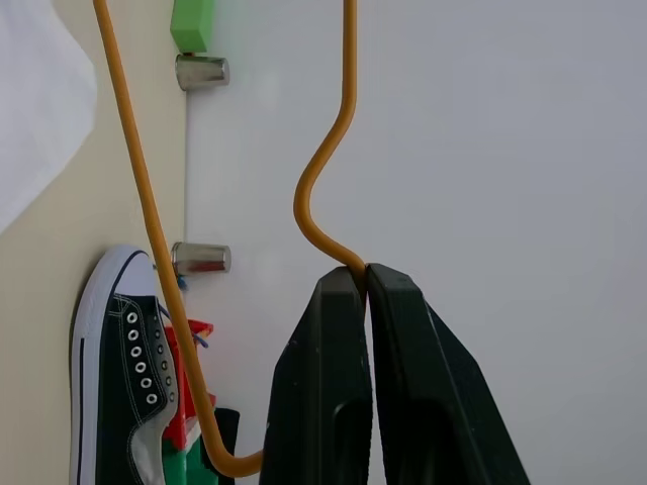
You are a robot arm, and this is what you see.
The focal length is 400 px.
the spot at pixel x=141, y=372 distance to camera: 0.409 metres
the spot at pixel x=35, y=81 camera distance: 0.308 metres
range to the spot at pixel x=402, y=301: 0.075 metres
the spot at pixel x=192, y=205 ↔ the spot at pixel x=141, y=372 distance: 0.347 metres
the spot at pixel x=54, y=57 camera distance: 0.329 metres
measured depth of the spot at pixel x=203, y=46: 0.637 metres
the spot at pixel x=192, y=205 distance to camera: 0.692 metres
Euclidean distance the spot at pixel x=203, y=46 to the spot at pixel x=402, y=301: 0.680 metres
